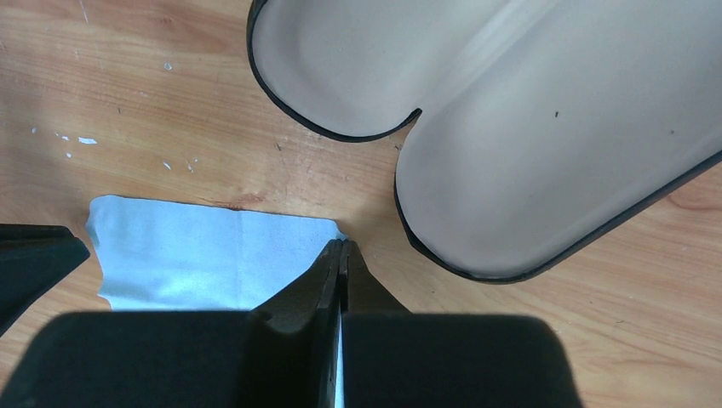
Q: Guess how far pixel column 440, row 107 is from the lens.
A: Approximately 0.119 m.
Q: Depth to pixel column 637, row 53, please.
A: I'd say 0.108 m.
Q: Which has the lower depth value, pixel column 560, row 109 or pixel column 276, row 162?
A: Pixel column 560, row 109.
Q: Estimate the camera's range to pixel column 350, row 150.
A: About 0.138 m.
Q: What's the distance to pixel column 471, row 102 from the camera position?
A: 0.117 m.
